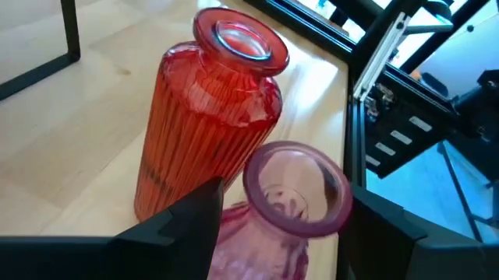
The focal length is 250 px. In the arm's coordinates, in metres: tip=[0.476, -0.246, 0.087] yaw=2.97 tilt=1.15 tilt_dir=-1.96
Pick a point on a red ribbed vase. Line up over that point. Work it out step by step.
Red ribbed vase: at (207, 124)
Where the gripper would land: (275, 186)
Offset right in the picture ~ -0.038 m
Offset up in the picture ~ 0.002 m
Picture right, in the arm's axes = (cos(yaw), sin(yaw)) = (cos(2.97), sin(2.97)) = (-0.985, 0.171)
Picture up, in the arm's axes = (-sin(yaw), cos(yaw)) = (-0.171, -0.985)
Move = offset right * picture right + offset up * picture up = -0.038 * (-0.985, 0.171) + 0.002 * (-0.171, -0.985) = (0.037, -0.008) m
Goal = tip + move = (0.476, -0.246) + (0.037, -0.008) = (0.513, -0.254) m
Distance to move = sqrt(0.037**2 + (-0.008)**2) = 0.038 m
Lined up already (within 0.02 m)? 0.038 >= 0.02, so no
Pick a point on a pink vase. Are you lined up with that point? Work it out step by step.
Pink vase: at (297, 190)
Where the gripper would land: (275, 186)
Offset right in the picture ~ -0.004 m
Offset up in the picture ~ -0.015 m
Picture right, in the arm's axes = (cos(yaw), sin(yaw)) = (cos(2.97), sin(2.97)) = (-0.985, 0.171)
Picture up, in the arm's axes = (-sin(yaw), cos(yaw)) = (-0.171, -0.985)
Move = offset right * picture right + offset up * picture up = -0.004 * (-0.985, 0.171) + (-0.015) * (-0.171, -0.985) = (0.007, 0.014) m
Goal = tip + move = (0.476, -0.246) + (0.007, 0.014) = (0.483, -0.232) m
Distance to move = sqrt(0.007**2 + 0.014**2) = 0.016 m
Lined up (within 0.02 m)? 0.016 < 0.02, so yes
